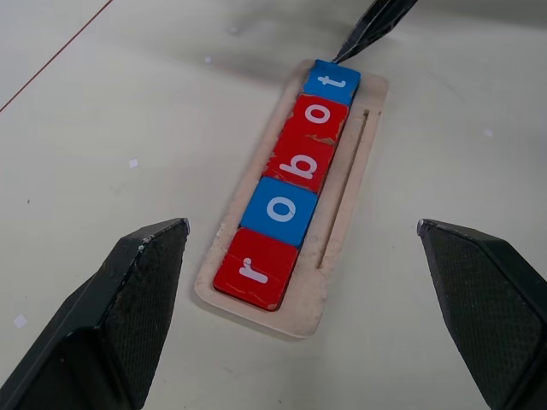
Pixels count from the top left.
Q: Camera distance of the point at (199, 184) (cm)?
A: 18.1 centimeters
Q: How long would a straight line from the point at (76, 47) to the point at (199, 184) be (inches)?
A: 5.9 inches
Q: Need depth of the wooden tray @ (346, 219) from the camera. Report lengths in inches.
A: 6.6 inches
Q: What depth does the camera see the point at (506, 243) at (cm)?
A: 7.3 centimeters
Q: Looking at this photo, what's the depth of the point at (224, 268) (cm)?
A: 15.5 centimeters
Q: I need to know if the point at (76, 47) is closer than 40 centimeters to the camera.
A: yep
